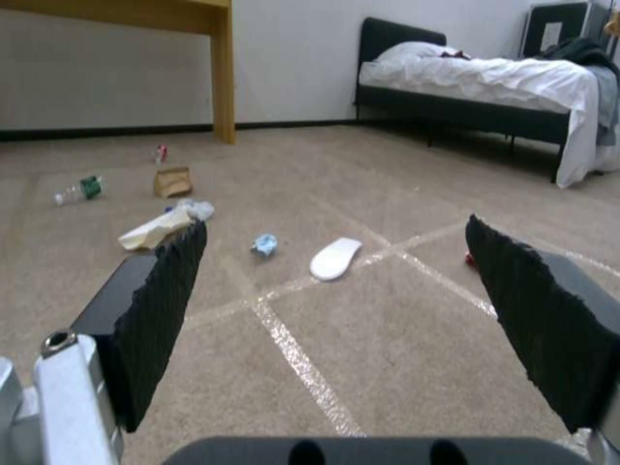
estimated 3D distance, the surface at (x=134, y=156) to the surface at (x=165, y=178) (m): 0.67
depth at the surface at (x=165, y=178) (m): 1.37
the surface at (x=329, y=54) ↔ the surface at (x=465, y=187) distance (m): 1.85
